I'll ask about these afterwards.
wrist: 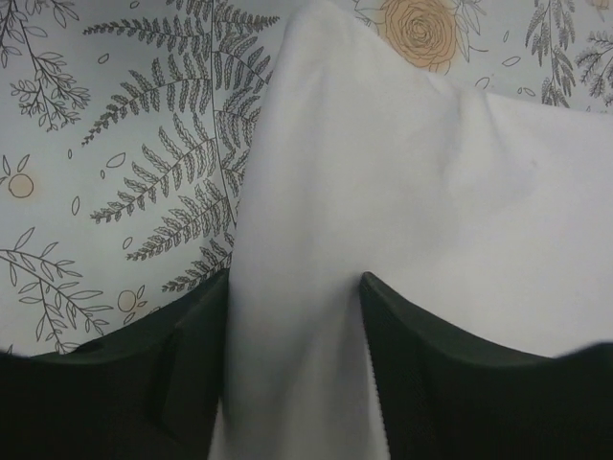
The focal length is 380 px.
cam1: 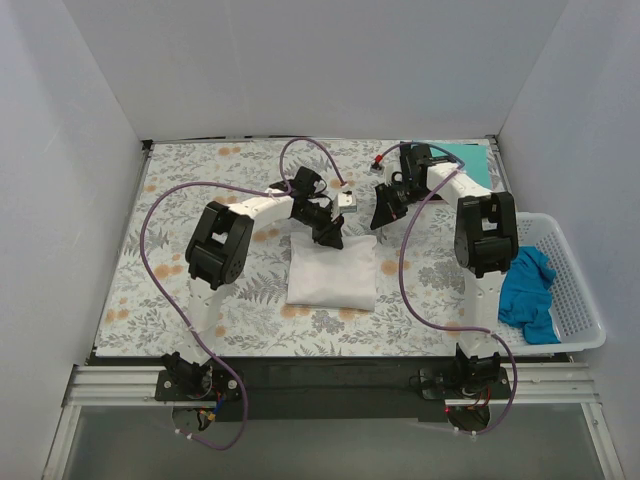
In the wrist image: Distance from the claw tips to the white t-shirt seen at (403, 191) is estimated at six centimetres.
